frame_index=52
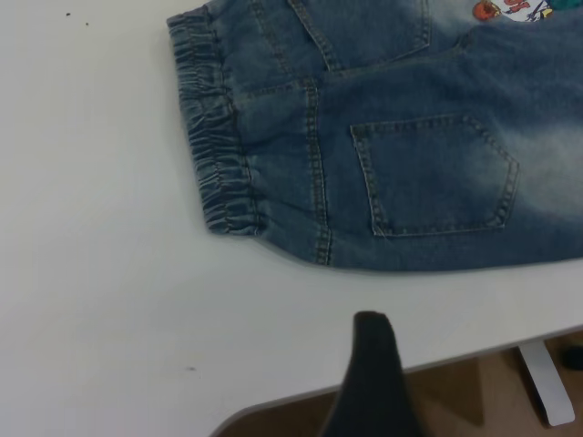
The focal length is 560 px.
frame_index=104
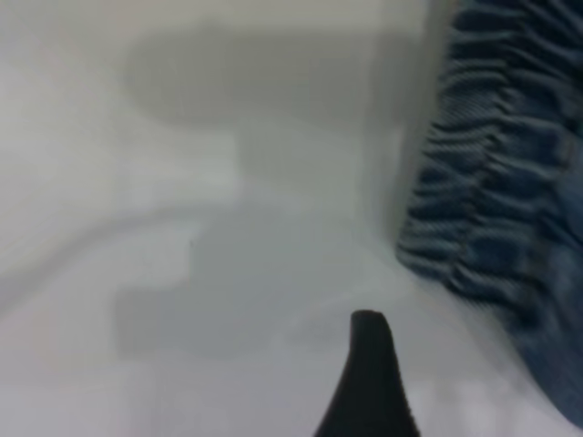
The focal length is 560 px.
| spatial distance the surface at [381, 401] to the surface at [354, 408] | 0.5 centimeters |
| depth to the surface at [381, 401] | 9.0 centimeters |
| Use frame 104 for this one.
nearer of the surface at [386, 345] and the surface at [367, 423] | the surface at [367, 423] |
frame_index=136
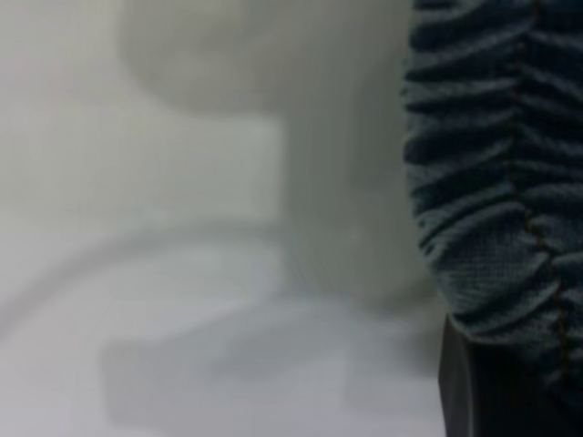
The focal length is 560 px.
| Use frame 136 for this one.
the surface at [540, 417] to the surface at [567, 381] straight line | 1.4 centimeters |
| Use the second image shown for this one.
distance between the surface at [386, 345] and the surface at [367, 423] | 2.7 centimeters |
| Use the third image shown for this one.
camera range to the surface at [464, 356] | 10.6 centimeters |
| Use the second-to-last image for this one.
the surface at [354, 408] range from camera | 8.8 centimeters |
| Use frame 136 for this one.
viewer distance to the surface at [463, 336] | 11.4 centimeters |
